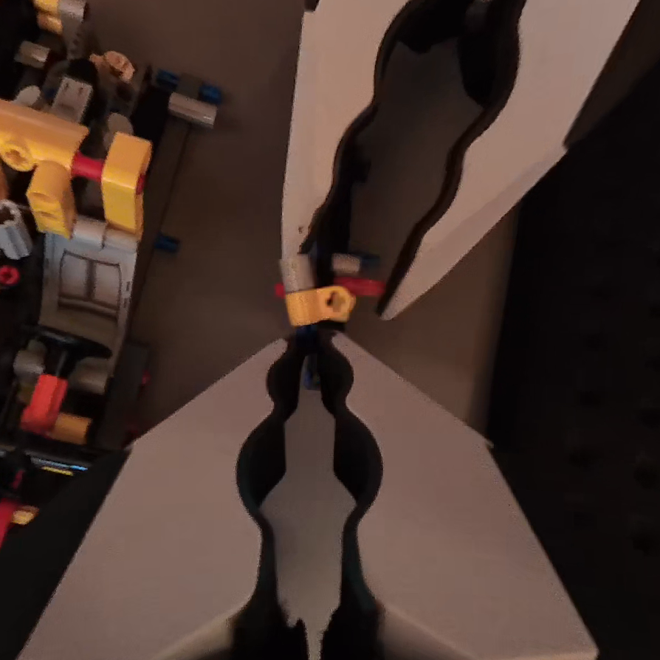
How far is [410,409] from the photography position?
0.341ft

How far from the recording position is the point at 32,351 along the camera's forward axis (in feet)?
0.530

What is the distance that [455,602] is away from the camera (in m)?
0.068

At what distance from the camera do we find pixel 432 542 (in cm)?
7.7

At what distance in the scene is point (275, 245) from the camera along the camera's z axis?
0.222 metres

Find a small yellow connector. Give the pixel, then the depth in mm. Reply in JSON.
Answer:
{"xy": [319, 304], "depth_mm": 143}

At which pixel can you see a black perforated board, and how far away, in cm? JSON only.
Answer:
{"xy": [638, 295], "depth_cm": 22.8}

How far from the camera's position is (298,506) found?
0.191 meters
